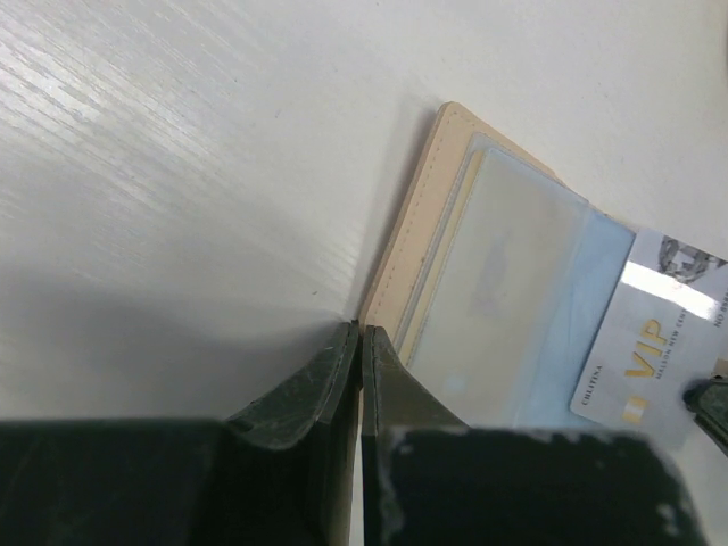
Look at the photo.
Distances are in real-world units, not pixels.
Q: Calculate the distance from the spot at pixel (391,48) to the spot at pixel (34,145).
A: 3.8 inches.
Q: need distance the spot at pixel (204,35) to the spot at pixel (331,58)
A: 1.4 inches.
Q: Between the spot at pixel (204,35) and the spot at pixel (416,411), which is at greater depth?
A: The spot at pixel (204,35).
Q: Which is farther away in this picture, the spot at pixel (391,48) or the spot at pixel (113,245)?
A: The spot at pixel (391,48).
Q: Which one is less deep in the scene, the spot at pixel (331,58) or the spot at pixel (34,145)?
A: The spot at pixel (34,145).
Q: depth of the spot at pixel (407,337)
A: 6.3 inches.
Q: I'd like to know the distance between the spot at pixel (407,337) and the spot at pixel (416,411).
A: 3.0 inches.
